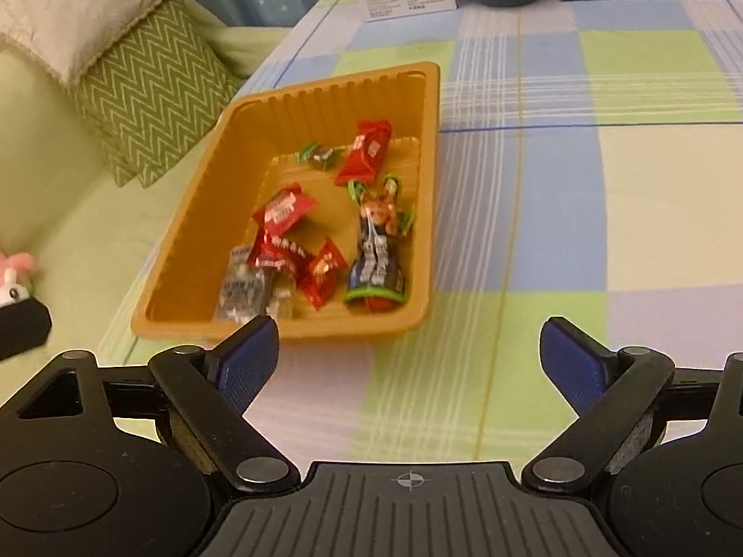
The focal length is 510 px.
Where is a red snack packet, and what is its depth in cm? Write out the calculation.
Location: (289, 207)
Opposite edges: (263, 228), (303, 193)
Size in pixels = √((303 - 263)² + (228 - 193)²) = 53 px
Actual size ≈ 4.4 cm
Depth = focal length × actual size / size in pixels = 510 × 4.4 / 53 = 42.3 cm
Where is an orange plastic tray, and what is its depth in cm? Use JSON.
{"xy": [248, 161], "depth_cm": 47.5}
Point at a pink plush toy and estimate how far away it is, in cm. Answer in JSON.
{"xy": [0, 277], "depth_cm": 91.6}
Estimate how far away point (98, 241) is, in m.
1.042
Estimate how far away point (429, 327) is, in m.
0.338
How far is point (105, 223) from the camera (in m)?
1.085
